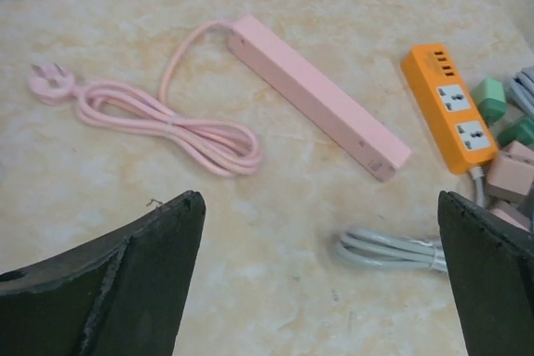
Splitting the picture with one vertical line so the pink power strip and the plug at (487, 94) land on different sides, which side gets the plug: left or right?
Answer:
Right
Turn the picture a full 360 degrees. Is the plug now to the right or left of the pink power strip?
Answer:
Right
